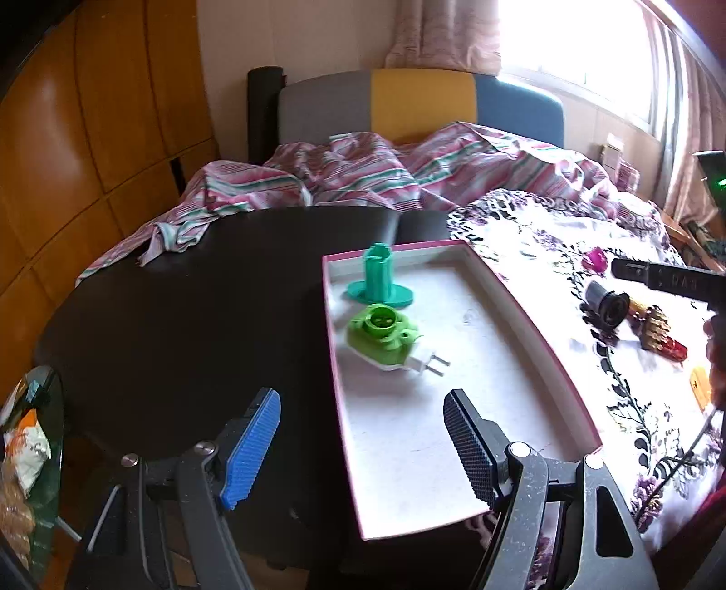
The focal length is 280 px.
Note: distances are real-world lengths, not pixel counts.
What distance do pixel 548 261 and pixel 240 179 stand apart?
73.6 centimetres

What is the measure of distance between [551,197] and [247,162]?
126.4 centimetres

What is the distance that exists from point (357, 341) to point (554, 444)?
19.4 centimetres

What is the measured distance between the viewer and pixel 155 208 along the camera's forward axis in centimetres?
86.2

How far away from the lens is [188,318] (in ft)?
1.081

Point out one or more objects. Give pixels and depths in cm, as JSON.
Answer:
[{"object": "pink-rimmed tray", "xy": [540, 338], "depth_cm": 22.1}]

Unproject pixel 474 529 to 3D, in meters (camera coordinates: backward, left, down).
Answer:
(-0.141, -0.080, 0.149)

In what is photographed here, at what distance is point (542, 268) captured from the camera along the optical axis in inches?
13.90

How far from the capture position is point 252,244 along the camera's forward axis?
453mm

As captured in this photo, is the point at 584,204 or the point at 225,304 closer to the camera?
the point at 225,304

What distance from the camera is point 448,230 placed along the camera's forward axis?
0.431 meters

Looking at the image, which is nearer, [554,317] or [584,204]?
[554,317]

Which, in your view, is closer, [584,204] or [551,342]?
[551,342]

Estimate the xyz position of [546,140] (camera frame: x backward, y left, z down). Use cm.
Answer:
(-70.9, -69.4, -66.2)

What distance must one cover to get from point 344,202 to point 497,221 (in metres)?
0.330

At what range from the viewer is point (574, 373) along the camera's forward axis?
22.6 cm

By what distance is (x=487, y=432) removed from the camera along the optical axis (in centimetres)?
7.9

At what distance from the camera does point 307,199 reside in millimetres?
584
